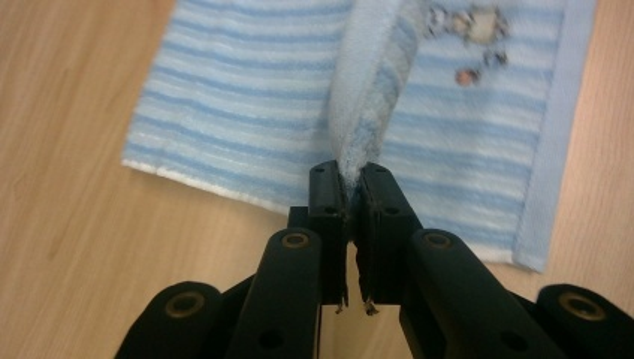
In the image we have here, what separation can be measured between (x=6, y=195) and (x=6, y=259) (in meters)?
0.052

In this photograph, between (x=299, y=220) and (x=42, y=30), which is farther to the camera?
(x=42, y=30)

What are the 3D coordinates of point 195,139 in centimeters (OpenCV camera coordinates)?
(-8.5, -2.8, 22.6)

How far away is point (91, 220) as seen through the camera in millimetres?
236

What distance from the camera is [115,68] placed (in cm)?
25.7

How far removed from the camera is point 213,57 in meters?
0.234

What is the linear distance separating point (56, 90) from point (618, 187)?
39.2cm

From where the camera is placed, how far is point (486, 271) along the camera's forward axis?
6.1 cm

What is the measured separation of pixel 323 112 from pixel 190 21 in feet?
0.429

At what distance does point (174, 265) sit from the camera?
0.700 feet

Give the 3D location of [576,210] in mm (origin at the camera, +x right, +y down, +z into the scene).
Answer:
(131, 15, 163)

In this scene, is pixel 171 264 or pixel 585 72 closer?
pixel 585 72

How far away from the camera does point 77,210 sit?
24.1 cm

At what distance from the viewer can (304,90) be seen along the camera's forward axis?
210 millimetres

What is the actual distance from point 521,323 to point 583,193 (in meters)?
0.155

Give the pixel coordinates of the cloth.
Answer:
(367, 112)

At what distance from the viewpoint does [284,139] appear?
0.684 feet

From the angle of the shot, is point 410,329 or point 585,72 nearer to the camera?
point 410,329
